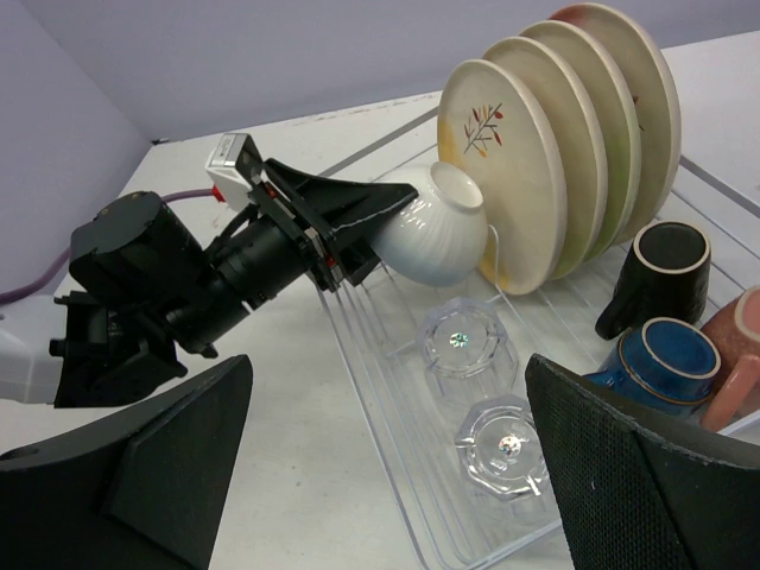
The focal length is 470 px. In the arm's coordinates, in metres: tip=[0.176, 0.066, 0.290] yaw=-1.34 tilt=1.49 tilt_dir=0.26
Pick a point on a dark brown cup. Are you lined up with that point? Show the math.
Dark brown cup: at (663, 279)
Where the gripper would land if lowered straight down: (493, 477)
Offset right in the picture ≈ 0.136 m
Offset up in the picture ≈ 0.127 m
Picture right, in the arm's axes = (cos(yaw), sin(yaw)) = (cos(-1.34), sin(-1.34)) = (0.229, -0.973)
Picture up, in the arm's axes = (-sin(yaw), cos(yaw)) = (0.973, 0.229)
Move = offset right * picture right + offset up * picture up = 0.136 * (0.229, -0.973) + 0.127 * (0.973, 0.229) = (0.155, -0.103) m
Goal = tip + move = (0.176, 0.066) + (0.155, -0.103) = (0.331, -0.037) m
Distance to move = sqrt(0.155^2 + (-0.103)^2) = 0.186 m
Lined up (within 0.02 m)? 0.186 >= 0.02, so no
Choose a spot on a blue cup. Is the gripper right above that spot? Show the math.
Blue cup: at (663, 365)
Where the gripper would land if lowered straight down: (493, 477)
Offset right in the picture ≈ 0.115 m
Offset up in the picture ≈ 0.059 m
Picture right, in the arm's axes = (cos(yaw), sin(yaw)) = (cos(-1.34), sin(-1.34)) = (0.229, -0.973)
Picture up, in the arm's axes = (-sin(yaw), cos(yaw)) = (0.973, 0.229)
Move = offset right * picture right + offset up * picture up = 0.115 * (0.229, -0.973) + 0.059 * (0.973, 0.229) = (0.084, -0.098) m
Goal = tip + move = (0.176, 0.066) + (0.084, -0.098) = (0.260, -0.032) m
Distance to move = sqrt(0.084^2 + (-0.098)^2) = 0.129 m
Lined up (within 0.02 m)? 0.129 >= 0.02, so no
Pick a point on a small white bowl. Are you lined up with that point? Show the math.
Small white bowl: at (434, 242)
Where the gripper would land if lowered straight down: (493, 477)
Offset right in the picture ≈ -0.020 m
Offset up in the picture ≈ 0.173 m
Picture right, in the arm's axes = (cos(yaw), sin(yaw)) = (cos(-1.34), sin(-1.34)) = (0.229, -0.973)
Picture up, in the arm's axes = (-sin(yaw), cos(yaw)) = (0.973, 0.229)
Move = offset right * picture right + offset up * picture up = -0.020 * (0.229, -0.973) + 0.173 * (0.973, 0.229) = (0.164, 0.059) m
Goal = tip + move = (0.176, 0.066) + (0.164, 0.059) = (0.340, 0.125) m
Distance to move = sqrt(0.164^2 + 0.059^2) = 0.174 m
Lined up (within 0.02 m)? 0.174 >= 0.02, so no
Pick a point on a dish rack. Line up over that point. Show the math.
Dish rack: at (375, 317)
Where the gripper would land if lowered straight down: (493, 477)
Offset right in the picture ≈ -0.126 m
Offset up in the picture ≈ 0.204 m
Picture right, in the arm's axes = (cos(yaw), sin(yaw)) = (cos(-1.34), sin(-1.34)) = (0.229, -0.973)
Picture up, in the arm's axes = (-sin(yaw), cos(yaw)) = (0.973, 0.229)
Move = offset right * picture right + offset up * picture up = -0.126 * (0.229, -0.973) + 0.204 * (0.973, 0.229) = (0.170, 0.169) m
Goal = tip + move = (0.176, 0.066) + (0.170, 0.169) = (0.346, 0.235) m
Distance to move = sqrt(0.170^2 + 0.169^2) = 0.240 m
Already lined up (within 0.02 m)? 0.240 >= 0.02, so no
